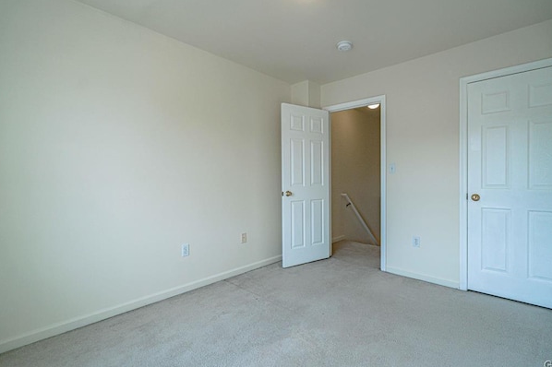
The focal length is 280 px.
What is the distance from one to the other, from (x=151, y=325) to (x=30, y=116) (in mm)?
1701

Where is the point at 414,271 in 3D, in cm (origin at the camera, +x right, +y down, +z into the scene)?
(153, 97, 304)

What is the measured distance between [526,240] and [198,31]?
3417 mm

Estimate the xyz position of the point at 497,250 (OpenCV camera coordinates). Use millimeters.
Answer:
(2048, 618, 2522)

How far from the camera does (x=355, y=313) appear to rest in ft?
7.32

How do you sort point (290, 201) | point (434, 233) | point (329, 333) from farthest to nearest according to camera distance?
point (290, 201) → point (434, 233) → point (329, 333)

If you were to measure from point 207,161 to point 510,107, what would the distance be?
9.49 feet

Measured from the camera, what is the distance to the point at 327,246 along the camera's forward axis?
3796 millimetres

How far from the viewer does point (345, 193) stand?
5.02 metres

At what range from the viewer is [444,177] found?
2.80 m

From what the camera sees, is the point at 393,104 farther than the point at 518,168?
Yes

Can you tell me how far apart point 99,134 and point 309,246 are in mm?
2603

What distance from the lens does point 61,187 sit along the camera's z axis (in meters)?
2.02

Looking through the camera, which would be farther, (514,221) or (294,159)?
(294,159)

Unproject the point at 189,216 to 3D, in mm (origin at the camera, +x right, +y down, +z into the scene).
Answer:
(-853, 323, 2757)

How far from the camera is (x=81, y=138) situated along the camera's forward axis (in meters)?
2.10

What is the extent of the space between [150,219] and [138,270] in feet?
1.47

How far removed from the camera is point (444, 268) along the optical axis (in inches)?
111

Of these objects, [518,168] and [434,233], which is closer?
[518,168]

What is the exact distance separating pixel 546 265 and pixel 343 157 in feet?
10.1

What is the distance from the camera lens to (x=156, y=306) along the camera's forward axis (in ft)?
7.98

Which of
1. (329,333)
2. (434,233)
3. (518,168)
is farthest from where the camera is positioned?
(434,233)

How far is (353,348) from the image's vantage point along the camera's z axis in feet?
5.87
